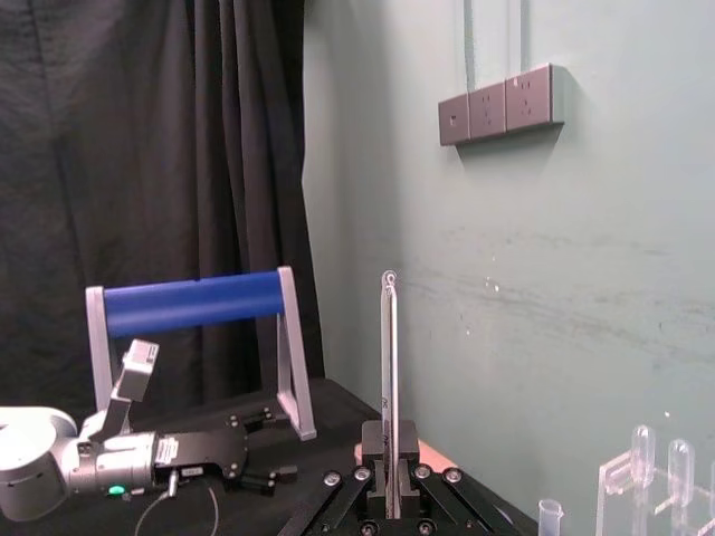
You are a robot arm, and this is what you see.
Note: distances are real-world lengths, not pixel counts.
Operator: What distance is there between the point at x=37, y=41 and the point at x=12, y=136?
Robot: 25.5 cm
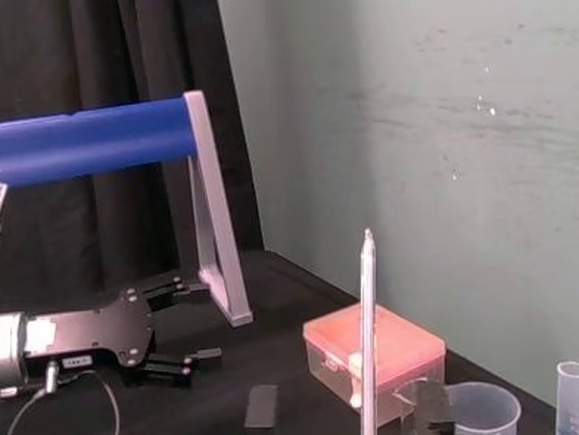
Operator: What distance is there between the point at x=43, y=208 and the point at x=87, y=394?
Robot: 70.6 cm
